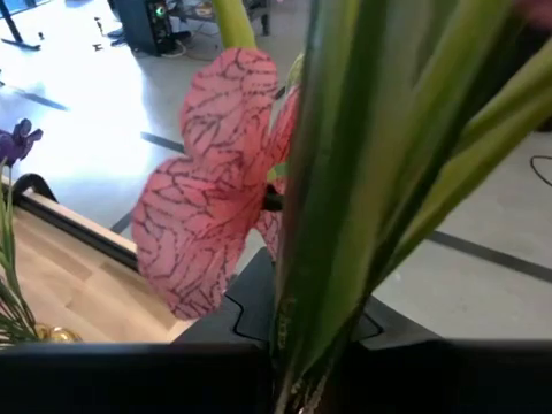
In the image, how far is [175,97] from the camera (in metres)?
2.783

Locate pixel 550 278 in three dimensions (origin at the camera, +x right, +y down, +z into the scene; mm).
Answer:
(1076, 282, 1519)

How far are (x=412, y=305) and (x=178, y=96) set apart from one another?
2.205 m

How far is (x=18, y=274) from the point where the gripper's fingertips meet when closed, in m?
0.630

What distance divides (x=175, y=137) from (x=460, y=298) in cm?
183.4

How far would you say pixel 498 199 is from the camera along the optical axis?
184.1 cm

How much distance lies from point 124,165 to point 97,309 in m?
1.862

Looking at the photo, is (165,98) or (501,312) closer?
(501,312)

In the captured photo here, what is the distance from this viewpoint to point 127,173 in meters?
2.156

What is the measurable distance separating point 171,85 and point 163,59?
570mm

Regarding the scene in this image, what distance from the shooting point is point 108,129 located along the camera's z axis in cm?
252.1

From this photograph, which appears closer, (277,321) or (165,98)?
(277,321)

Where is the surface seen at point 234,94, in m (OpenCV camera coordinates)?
(-0.010, -0.026, 0.086)

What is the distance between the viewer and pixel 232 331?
0.198ft

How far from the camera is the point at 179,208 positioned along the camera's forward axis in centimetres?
8.7

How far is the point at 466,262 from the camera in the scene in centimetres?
159.2

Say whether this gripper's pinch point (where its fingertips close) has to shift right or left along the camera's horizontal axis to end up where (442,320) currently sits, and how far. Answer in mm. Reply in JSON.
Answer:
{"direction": "right", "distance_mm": 609}

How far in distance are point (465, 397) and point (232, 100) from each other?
71 mm

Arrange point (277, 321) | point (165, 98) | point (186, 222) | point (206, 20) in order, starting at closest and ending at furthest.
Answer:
point (277, 321) → point (186, 222) → point (165, 98) → point (206, 20)

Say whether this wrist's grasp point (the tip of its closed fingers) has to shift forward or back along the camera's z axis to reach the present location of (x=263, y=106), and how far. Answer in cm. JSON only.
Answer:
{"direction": "back", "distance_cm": 2.2}

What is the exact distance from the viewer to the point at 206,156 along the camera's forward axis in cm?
8.5

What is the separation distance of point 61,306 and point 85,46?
13.012ft

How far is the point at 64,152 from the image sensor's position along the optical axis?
236.1 cm

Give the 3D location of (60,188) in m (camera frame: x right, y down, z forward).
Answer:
(-1.260, -0.112, 2.100)

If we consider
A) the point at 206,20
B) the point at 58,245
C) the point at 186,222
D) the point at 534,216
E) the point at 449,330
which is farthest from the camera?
the point at 206,20

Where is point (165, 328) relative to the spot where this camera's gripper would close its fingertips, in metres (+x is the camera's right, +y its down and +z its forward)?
(-0.155, 0.146, 0.387)

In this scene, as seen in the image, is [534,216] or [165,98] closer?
[534,216]
